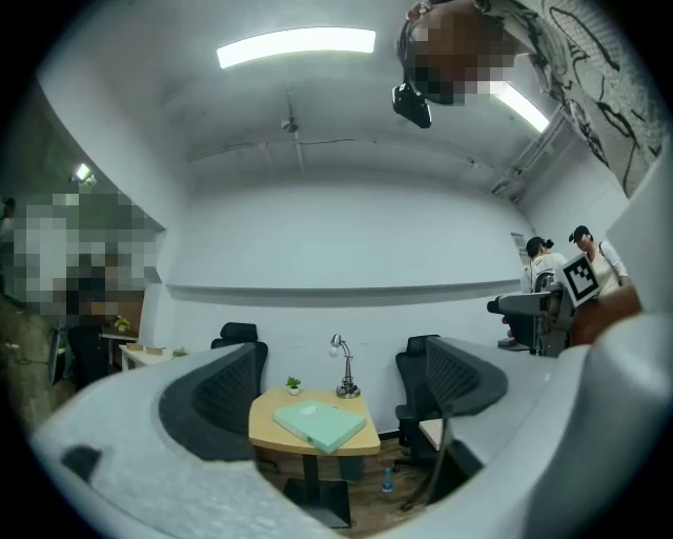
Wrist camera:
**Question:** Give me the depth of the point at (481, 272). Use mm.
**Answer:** Around 1461 mm.

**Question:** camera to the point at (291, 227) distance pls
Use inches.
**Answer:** Around 61.5 in.

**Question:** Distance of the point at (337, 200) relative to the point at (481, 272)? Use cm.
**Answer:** Around 184.3 cm.

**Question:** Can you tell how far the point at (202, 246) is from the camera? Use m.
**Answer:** Around 1.465 m.

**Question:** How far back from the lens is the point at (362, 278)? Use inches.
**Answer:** Around 55.1 in.

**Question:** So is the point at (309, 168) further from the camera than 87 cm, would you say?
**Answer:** Yes.

